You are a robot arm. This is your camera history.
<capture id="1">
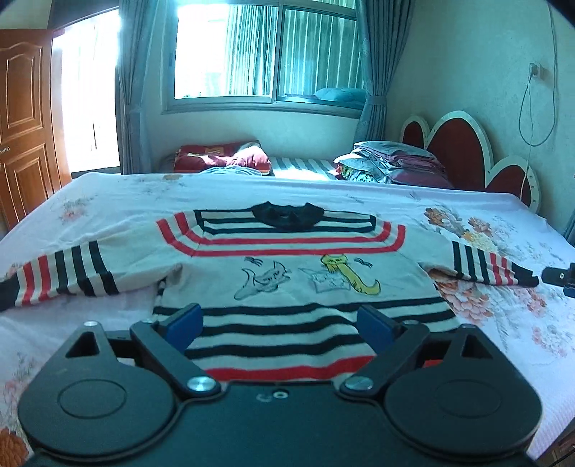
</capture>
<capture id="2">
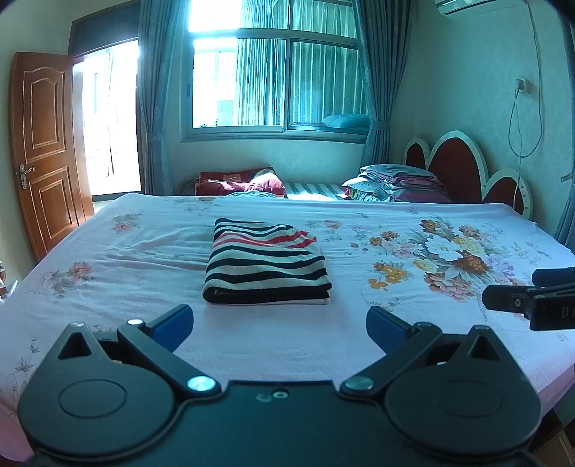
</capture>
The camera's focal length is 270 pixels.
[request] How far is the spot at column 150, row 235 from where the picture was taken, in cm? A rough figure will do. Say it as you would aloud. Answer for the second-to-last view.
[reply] Forty-six centimetres
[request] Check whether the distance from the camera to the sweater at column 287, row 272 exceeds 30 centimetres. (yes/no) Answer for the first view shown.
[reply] Yes
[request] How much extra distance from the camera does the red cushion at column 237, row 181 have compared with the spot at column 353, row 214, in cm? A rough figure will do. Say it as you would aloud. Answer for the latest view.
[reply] One hundred eleven centimetres
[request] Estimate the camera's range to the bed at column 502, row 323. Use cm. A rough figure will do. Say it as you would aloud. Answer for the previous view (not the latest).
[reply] Thirty-three centimetres
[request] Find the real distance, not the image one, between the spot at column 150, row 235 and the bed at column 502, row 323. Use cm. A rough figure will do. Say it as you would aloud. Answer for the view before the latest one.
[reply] Sixty-seven centimetres
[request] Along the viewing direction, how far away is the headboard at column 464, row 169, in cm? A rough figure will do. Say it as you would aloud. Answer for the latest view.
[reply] One hundred fifty centimetres
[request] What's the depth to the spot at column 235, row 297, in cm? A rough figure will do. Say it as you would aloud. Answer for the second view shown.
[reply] Forty-four centimetres
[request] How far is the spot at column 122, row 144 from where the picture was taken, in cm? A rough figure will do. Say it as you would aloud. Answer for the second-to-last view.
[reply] One hundred seventy-one centimetres
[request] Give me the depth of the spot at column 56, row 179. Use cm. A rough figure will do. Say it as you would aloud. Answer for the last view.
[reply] One hundred sixty-nine centimetres
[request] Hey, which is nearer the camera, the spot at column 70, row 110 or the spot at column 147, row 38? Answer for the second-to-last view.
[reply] The spot at column 147, row 38
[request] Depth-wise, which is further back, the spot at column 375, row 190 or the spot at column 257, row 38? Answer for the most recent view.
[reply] The spot at column 257, row 38
